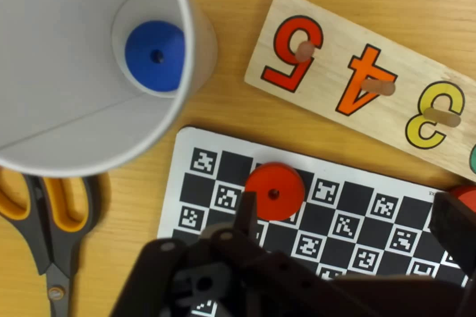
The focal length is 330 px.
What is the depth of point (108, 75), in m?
0.176
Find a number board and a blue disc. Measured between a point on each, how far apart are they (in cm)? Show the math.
Number board: pixel (402, 99), depth ≈ 19.1 cm
Blue disc: pixel (145, 57), depth ≈ 18.2 cm
Offset in the image plane ≈ 14.7 cm
Depth offset = 19.1 - 18.2 = 0.9 cm
Total distance = √(offset in the image plane² + depth offset²) = √(14.7² + 0.9²) = 14.7 cm
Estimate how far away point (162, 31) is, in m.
0.179
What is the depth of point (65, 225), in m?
0.222
